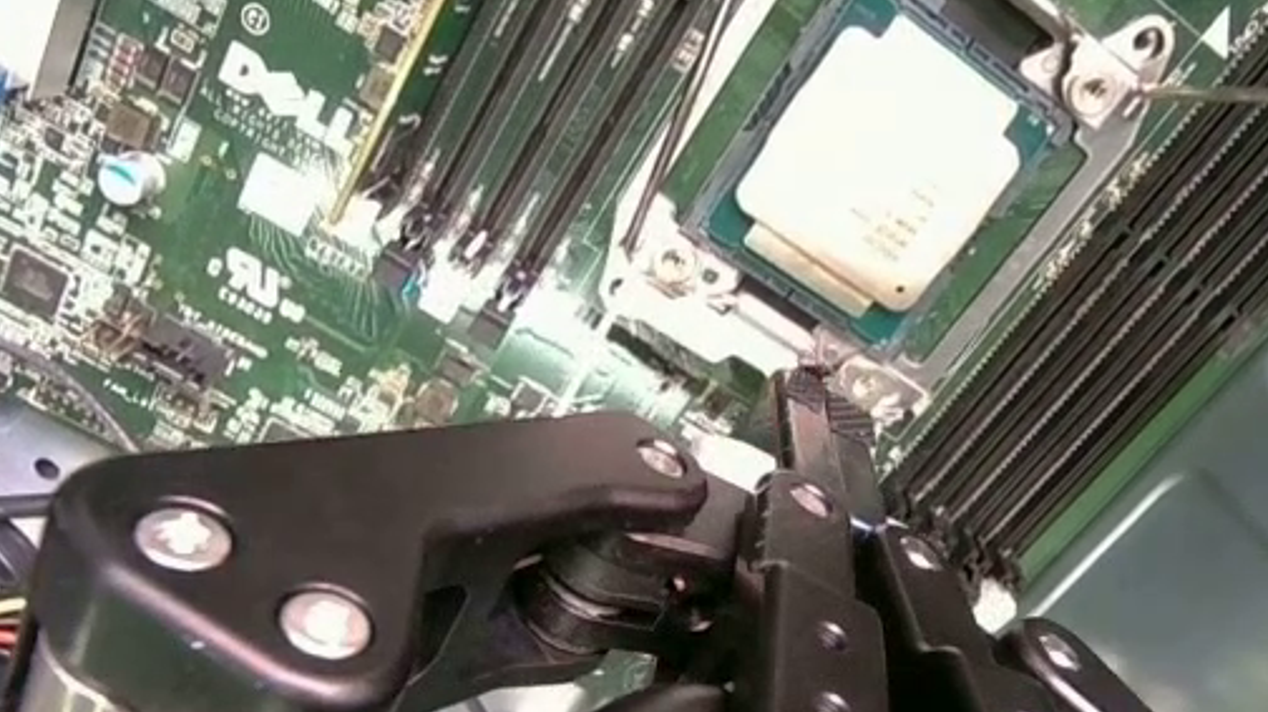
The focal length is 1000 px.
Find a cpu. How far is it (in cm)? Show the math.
Position in the image: (899, 154)
Edge pixels: (815, 261), (959, 61)
Apparent span = √((959 - 815)² + (261 - 61)²) = 246 px
Actual span ≈ 4.4 cm
Distance = focal length · actual span / apparent span = 1000 · 4.4 / 246 = 17.9 cm
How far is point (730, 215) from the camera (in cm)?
19.2
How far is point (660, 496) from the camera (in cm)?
11.0
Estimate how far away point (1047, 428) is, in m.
0.217
